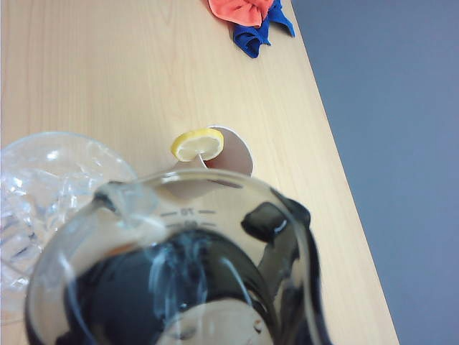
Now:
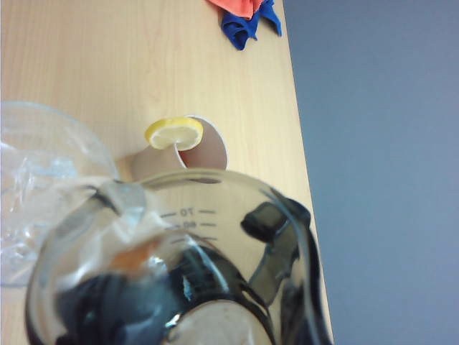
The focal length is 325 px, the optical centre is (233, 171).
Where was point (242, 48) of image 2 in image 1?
[256, 55]
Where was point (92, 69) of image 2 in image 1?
[119, 100]
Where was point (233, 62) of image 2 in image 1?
[249, 70]
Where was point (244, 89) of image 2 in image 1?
[264, 94]
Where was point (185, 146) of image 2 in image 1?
[209, 155]
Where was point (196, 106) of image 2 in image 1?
[219, 118]
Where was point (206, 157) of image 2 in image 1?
[233, 164]
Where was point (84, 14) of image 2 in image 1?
[106, 52]
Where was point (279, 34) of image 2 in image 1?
[292, 35]
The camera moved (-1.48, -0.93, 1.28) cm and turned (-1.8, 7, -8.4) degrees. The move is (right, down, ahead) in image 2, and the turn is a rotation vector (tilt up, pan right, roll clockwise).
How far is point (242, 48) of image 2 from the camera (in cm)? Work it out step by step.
In image 1: (256, 55)
Lens distortion: small
Corrected for the turn = (256, 55) rotated by (1.8, -7, 8.4) degrees = (234, 46)
Shift in x = 234 - 242 = -8 px, too small to triangulate
Depth ≈ 61.1 cm
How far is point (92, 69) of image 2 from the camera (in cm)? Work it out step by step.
In image 1: (119, 100)
Lens distortion: small
Corrected for the turn = (119, 100) rotated by (1.8, -7, 8.4) degrees = (84, 65)
Shift in x = 84 - 92 = -8 px, too small to triangulate
Depth ≈ 37.4 cm
